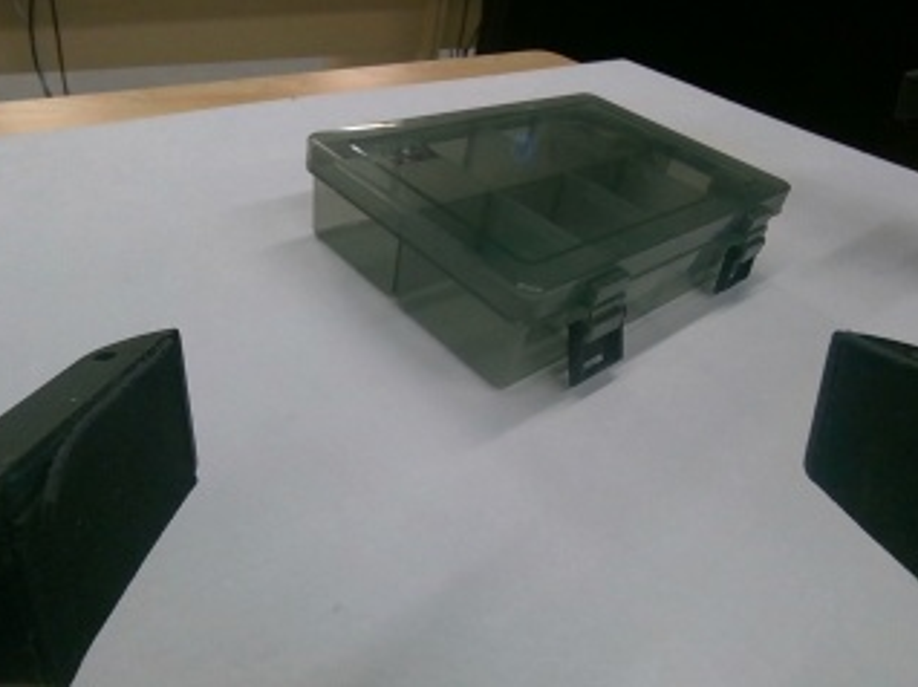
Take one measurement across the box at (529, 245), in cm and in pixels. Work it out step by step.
Physical span ≈ 19.9 cm
Edges: (359, 270), (776, 209)
Span in pixels = √((776 − 359)² + (270 − 209)²) = 421 px
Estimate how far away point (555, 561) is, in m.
0.177
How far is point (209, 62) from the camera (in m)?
1.527
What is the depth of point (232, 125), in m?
0.374
